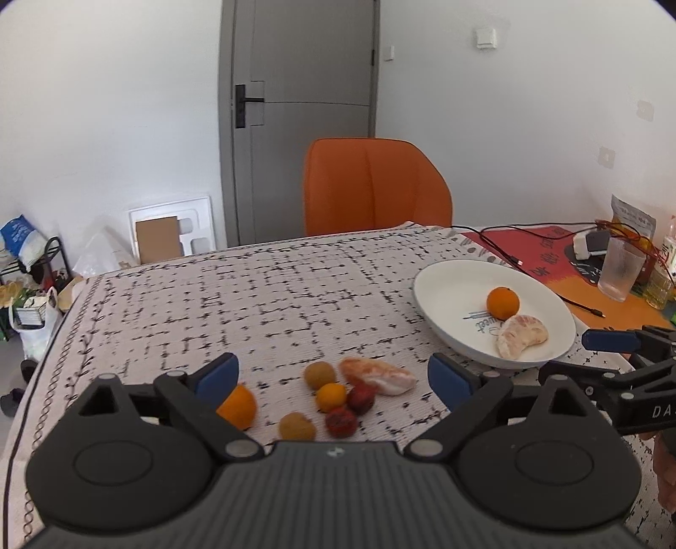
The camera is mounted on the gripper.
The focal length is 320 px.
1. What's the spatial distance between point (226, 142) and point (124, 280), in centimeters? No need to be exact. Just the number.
127
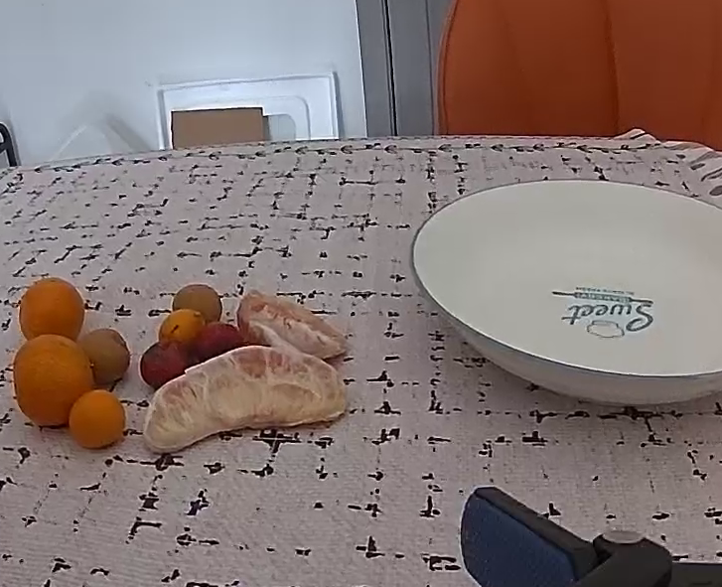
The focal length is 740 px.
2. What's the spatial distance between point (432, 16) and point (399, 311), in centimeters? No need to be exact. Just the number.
149
